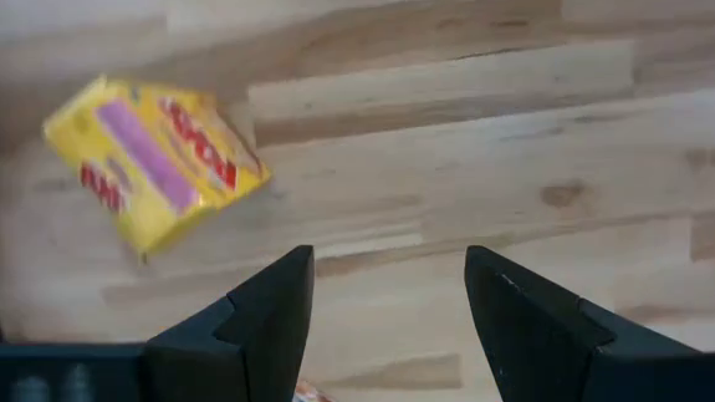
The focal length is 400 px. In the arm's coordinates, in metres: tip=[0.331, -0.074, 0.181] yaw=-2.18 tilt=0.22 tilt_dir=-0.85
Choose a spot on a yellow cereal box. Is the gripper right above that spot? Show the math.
Yellow cereal box: at (166, 164)
Spot straight below the gripper: (359, 186)
Error right in the image ≈ -0.090 m
Error up in the image ≈ 0.024 m
Image right, in the arm's axes = (cos(yaw), sin(yaw)) = (cos(-2.18), sin(-2.18)) = (-0.572, -0.820)
Image up, in the arm's axes = (-sin(yaw), cos(yaw)) = (0.820, -0.572)
Move = error right × image right + error up × image up = -0.090 × (-0.572, -0.820) + 0.024 × (0.820, -0.572) = (0.071, 0.060) m
Target = tip + move = (0.331, -0.074) + (0.071, 0.060) = (0.402, -0.014) m
Length of the move = √(0.071² + 0.060²) = 0.093 m
Lined up (within 0.02 m)? 0.093 ≥ 0.02, so no
